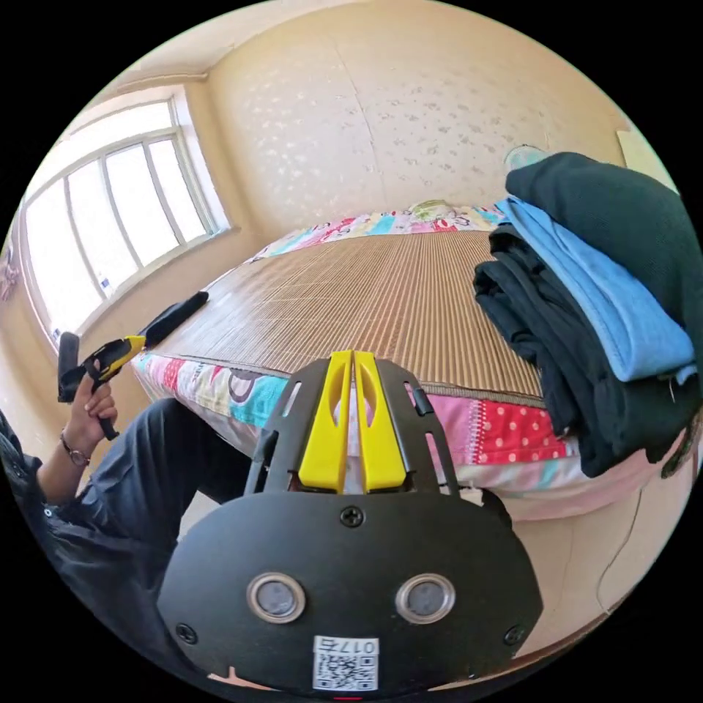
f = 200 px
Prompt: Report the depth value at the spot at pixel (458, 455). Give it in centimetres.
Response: Roughly 20.4 centimetres.

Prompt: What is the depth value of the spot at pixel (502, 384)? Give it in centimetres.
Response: Roughly 22.4 centimetres.

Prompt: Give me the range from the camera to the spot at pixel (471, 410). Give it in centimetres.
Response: Roughly 21.8 centimetres.

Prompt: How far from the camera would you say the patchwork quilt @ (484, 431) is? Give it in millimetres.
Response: Roughly 201 millimetres.

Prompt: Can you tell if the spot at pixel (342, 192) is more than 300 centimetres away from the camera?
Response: No.

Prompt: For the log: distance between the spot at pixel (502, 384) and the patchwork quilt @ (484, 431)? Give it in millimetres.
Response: Roughly 72 millimetres.

